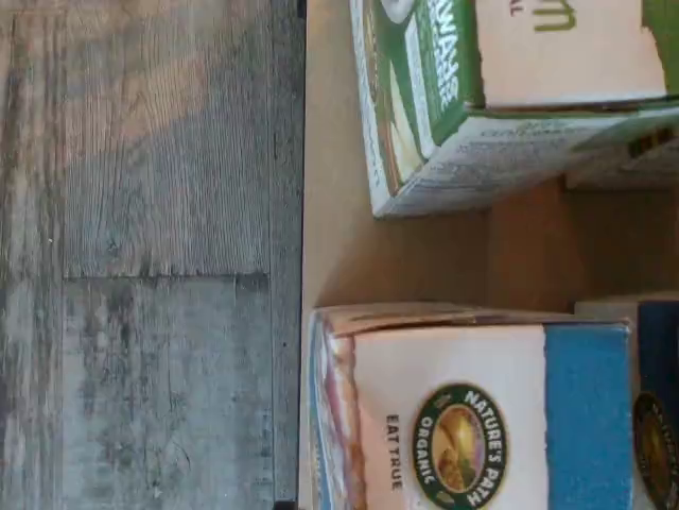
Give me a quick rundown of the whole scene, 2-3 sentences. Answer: The view is rotated, with grey wood-look planks on the left and a tan surface holding boxes on the right. A green and white box is at the top right, and white and blue Nature's Path boxes are at the bottom right. There's an open gap between the two groups.
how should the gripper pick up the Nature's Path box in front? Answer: Grip it gently by its opposite sides so the thin cardboard doesn't crush, and avoid snagging the box behind it.
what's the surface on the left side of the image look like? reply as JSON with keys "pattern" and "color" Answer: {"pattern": "weathered wood grain planks", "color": "grey-brown"}
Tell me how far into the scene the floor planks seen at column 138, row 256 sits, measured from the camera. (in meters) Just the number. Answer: 0.416
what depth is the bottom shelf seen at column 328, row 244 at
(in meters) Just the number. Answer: 0.340
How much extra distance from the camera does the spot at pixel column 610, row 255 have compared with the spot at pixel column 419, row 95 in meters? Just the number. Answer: 0.170
